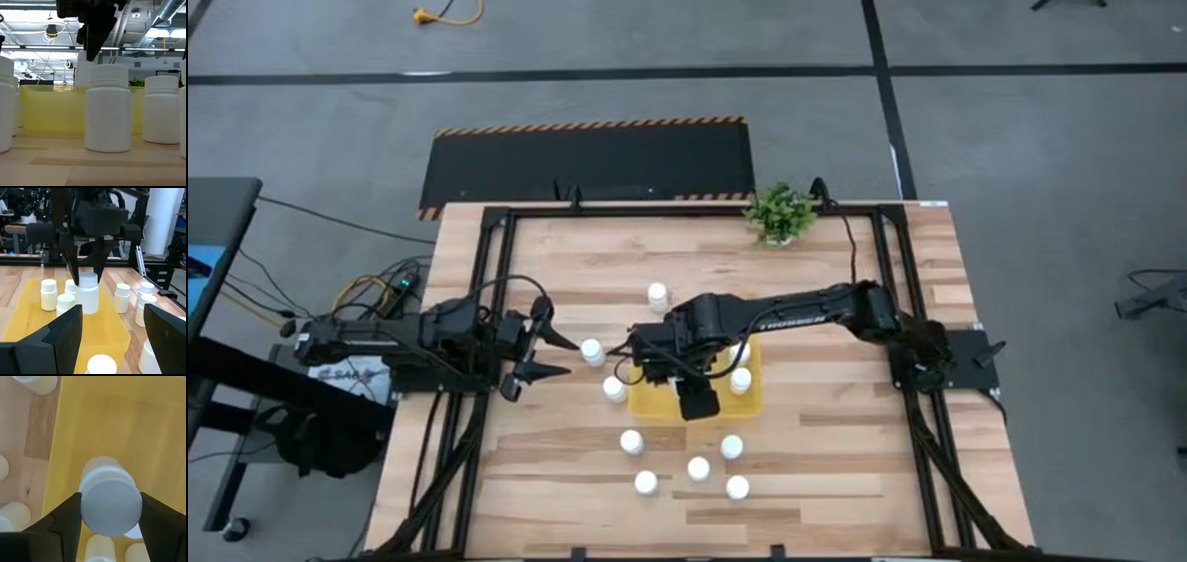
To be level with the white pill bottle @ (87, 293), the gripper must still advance 0.169 metres.
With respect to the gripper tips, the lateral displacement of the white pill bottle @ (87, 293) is 0.032 metres left.
